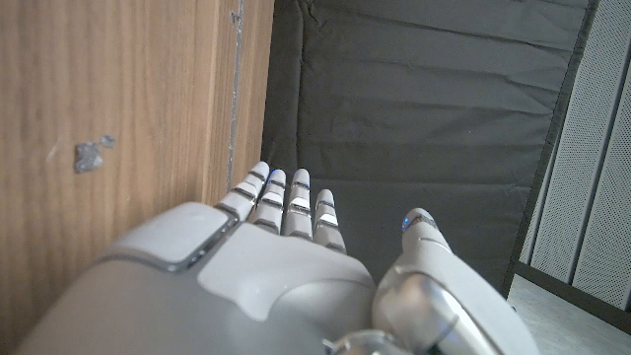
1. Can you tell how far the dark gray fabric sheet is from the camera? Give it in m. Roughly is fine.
About 0.60 meters.
